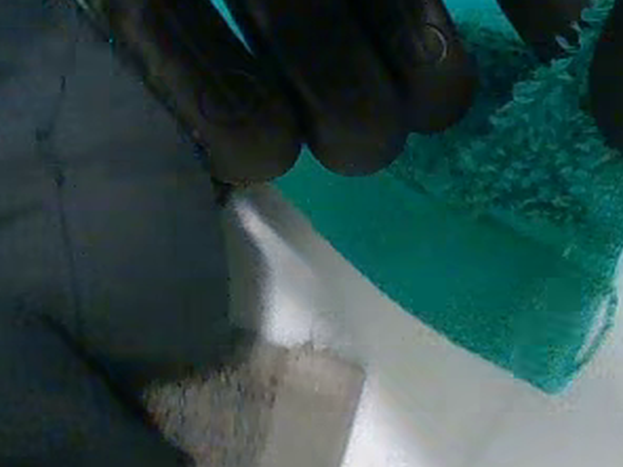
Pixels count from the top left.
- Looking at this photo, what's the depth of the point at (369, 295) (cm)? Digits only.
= 19.6
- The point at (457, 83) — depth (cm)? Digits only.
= 13.0
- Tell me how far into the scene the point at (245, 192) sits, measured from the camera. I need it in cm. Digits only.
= 23.3
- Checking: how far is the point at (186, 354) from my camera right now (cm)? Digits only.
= 19.7
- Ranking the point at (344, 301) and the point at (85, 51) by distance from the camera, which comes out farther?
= point at (85, 51)
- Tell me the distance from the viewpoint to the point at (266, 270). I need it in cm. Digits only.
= 21.5
